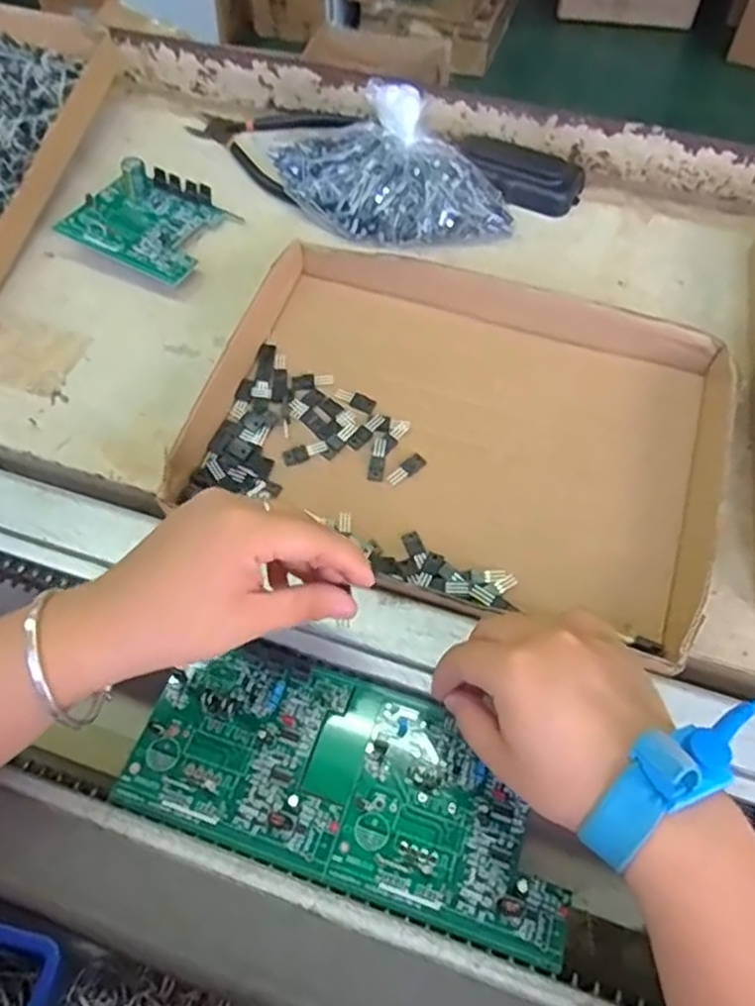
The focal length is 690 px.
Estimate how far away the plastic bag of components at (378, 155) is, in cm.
53.3
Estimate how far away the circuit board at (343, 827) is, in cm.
34.2
